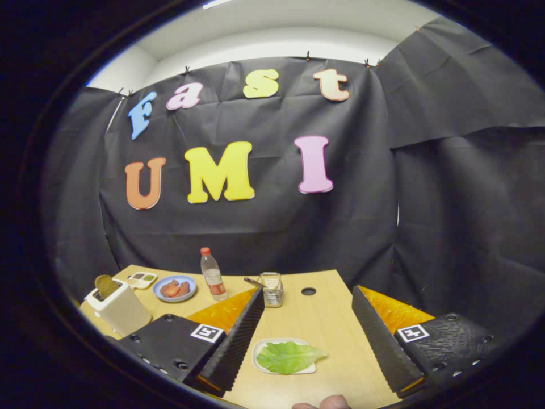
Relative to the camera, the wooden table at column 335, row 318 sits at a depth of 41 centimeters.
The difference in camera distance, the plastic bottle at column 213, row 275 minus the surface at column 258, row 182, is -31 centimeters.
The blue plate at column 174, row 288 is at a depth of 59 centimeters.
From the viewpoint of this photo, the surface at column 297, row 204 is 85 centimeters away.
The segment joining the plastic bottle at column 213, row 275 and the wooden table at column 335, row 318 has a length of 41 centimeters.
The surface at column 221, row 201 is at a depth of 87 centimeters.
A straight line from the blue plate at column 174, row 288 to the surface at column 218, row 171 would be 65 centimeters long.
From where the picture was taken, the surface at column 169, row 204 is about 88 centimeters away.
